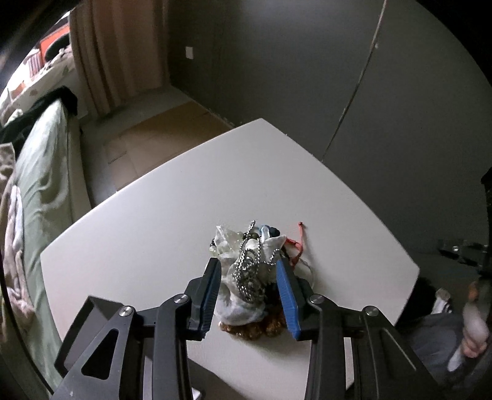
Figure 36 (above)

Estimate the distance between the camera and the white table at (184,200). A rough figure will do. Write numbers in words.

Twenty-two centimetres

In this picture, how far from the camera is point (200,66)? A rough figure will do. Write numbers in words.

Eighty-five centimetres

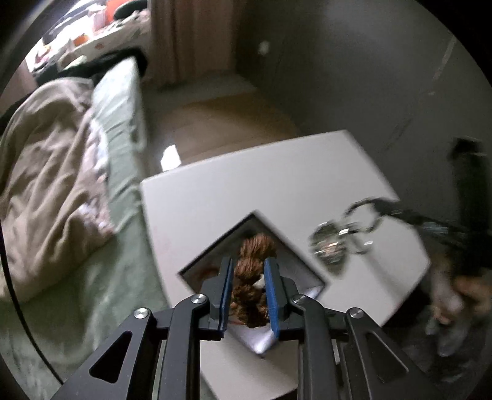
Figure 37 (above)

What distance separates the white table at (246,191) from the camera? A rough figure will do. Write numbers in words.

Twenty-eight centimetres

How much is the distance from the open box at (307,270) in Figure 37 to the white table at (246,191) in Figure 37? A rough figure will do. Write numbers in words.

Fifteen centimetres

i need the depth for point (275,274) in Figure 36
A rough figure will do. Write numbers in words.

Fifteen centimetres

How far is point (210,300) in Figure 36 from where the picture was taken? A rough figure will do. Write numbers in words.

Eight centimetres

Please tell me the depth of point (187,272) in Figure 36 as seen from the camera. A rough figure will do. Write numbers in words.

Eighteen centimetres

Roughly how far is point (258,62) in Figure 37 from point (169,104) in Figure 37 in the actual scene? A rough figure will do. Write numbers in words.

Seventy centimetres

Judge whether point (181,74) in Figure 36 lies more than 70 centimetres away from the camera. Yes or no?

Yes

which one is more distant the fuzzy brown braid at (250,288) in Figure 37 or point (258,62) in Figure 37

Point (258,62) in Figure 37

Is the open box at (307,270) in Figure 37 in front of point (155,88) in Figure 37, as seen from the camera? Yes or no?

Yes

